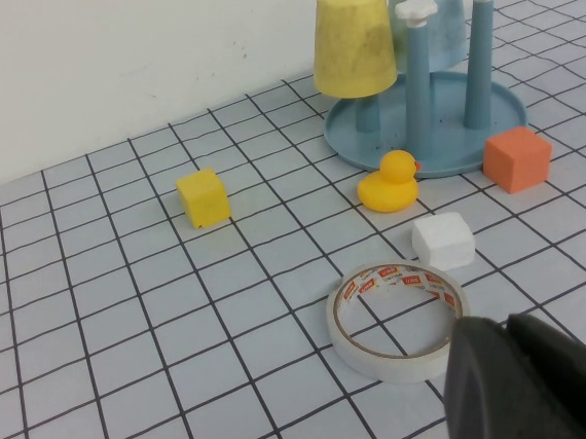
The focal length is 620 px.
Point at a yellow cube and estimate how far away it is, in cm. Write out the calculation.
Pixel: (203, 195)
Edges: (195, 172), (212, 223)
Apparent size = √((212 − 195)² + (223 − 172)²) = 54 px
Physical size ≈ 4.7 cm
Distance = focal length × physical size ÷ apparent size = 620 × 4.7 ÷ 54 = 54.0 cm
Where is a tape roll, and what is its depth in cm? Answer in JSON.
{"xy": [419, 366], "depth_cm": 37.8}
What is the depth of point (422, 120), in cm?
54.8
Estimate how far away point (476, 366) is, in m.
0.097
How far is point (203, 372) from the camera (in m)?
0.419
